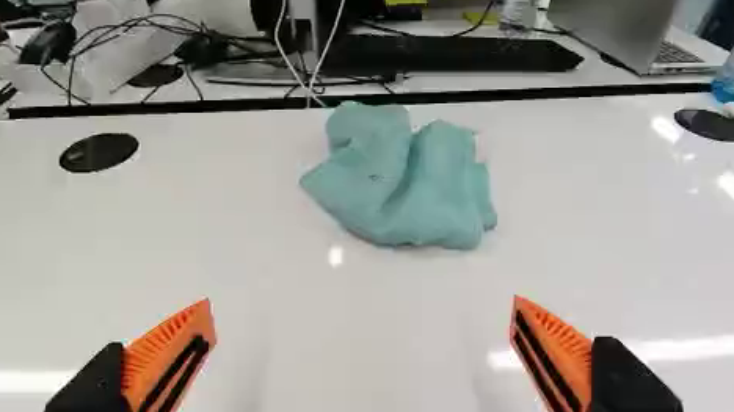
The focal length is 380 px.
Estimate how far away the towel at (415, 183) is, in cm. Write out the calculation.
Physical span ≈ 18.7 cm
Opposite edges: (327, 156), (494, 209)
Span in pixels = √((494 − 327)² + (209 − 156)²) = 175 px
Depth = focal length × physical span ÷ span in pixels = 380 × 18.7 ÷ 175 = 40.6 cm
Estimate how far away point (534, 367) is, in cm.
15.7
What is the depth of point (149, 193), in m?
0.400
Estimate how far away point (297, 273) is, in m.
0.325
